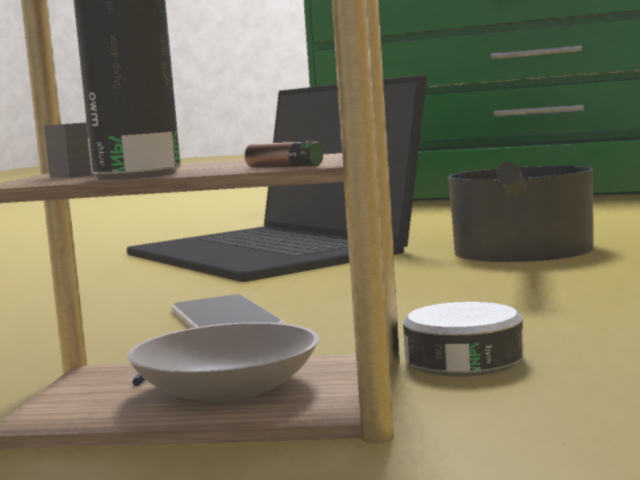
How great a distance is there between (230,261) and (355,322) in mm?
629

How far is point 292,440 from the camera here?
53.8cm

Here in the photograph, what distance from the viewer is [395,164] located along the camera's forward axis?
1.20m

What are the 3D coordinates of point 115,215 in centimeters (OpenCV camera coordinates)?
(-42.2, -5.1, 192.3)

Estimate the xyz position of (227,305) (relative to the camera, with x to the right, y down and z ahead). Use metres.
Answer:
(-0.088, 0.063, 0.891)

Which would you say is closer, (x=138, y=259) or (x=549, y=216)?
(x=549, y=216)

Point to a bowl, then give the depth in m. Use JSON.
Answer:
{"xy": [224, 354], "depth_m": 0.665}

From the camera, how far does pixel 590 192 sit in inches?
42.61

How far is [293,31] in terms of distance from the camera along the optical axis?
4189mm

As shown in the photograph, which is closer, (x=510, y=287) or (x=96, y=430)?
(x=96, y=430)

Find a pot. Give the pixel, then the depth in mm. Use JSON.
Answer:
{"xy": [523, 215], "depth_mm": 1047}

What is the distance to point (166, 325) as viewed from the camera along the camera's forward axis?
2.827 feet

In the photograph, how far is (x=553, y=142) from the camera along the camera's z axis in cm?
189.6

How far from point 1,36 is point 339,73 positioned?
4416mm

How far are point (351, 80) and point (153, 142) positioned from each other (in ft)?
0.41

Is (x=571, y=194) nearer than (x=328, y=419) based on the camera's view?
No

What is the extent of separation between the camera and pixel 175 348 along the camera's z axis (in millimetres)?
656

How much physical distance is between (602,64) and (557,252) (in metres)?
0.68

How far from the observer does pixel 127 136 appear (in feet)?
1.75
